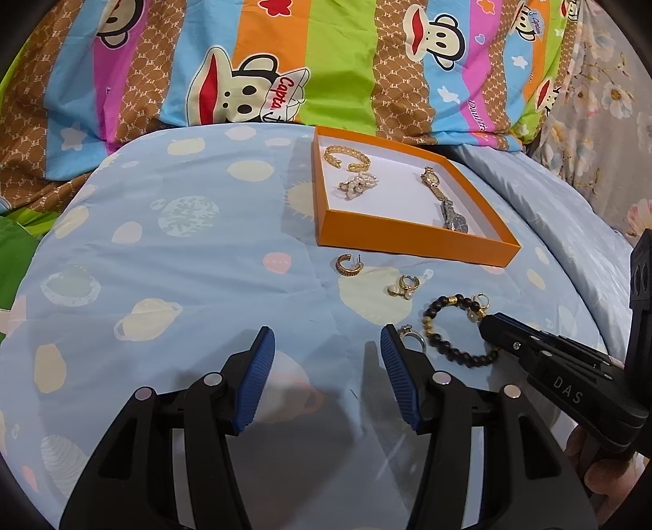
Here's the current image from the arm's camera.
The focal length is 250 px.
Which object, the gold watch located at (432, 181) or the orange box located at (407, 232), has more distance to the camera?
the gold watch
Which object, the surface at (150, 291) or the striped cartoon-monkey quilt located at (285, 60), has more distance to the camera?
the striped cartoon-monkey quilt located at (285, 60)
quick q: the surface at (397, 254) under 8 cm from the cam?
no
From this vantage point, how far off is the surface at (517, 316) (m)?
0.175 m
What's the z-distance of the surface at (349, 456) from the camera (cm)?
9.4 cm
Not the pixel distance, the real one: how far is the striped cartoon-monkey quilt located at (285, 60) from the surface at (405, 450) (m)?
0.524 m
